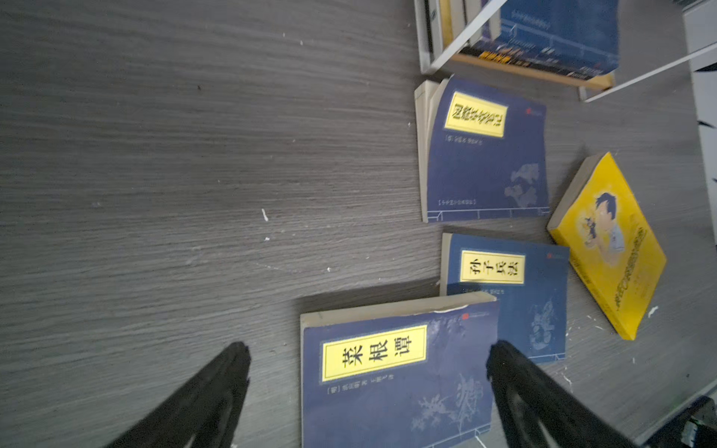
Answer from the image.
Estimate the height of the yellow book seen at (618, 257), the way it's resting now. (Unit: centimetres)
The yellow book seen at (618, 257) rises 2.3cm from the table.
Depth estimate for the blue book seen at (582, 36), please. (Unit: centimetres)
The z-distance from the camera to the blue book seen at (582, 36) is 25.0cm.
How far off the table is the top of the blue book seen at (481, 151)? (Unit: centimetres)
Measured up from the table, the highest point of the blue book seen at (481, 151) is at 4.0cm.
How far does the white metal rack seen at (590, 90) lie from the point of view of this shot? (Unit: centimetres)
The white metal rack seen at (590, 90) sits 37.4cm from the camera.
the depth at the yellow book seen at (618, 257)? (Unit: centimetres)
Measured from the camera, the yellow book seen at (618, 257) is 35.6cm away.
